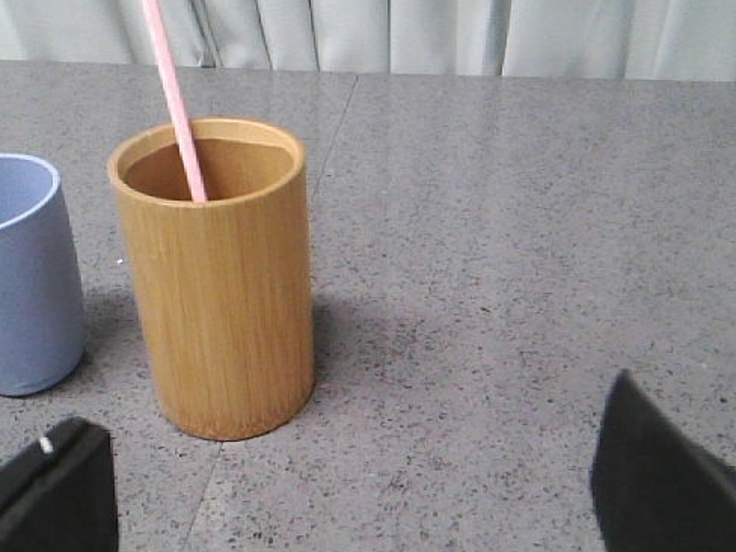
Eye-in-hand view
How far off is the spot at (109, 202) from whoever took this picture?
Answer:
53.4 cm.
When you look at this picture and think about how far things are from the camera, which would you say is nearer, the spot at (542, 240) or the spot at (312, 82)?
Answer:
The spot at (542, 240).
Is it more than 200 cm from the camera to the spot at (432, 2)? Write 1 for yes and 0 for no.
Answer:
0
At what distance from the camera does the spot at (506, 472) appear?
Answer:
34.0 cm.
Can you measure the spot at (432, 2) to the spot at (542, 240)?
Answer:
31.0 cm.
